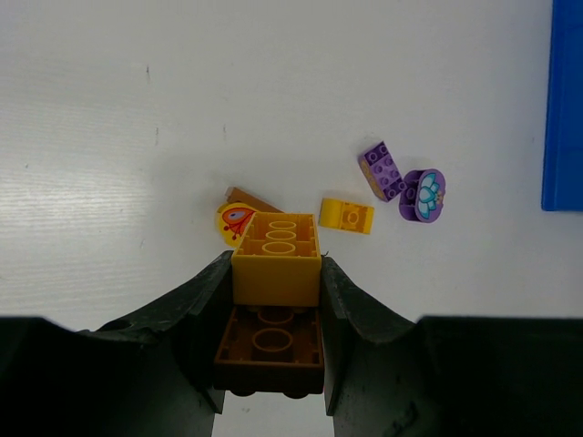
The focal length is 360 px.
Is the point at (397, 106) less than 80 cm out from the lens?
Yep
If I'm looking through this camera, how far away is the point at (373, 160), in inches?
15.4 in
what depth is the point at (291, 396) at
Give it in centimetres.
10.5 cm
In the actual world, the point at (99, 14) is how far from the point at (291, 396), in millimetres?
357 mm
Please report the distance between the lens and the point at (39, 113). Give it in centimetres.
30.3 cm
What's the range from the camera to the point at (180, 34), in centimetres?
33.6 cm
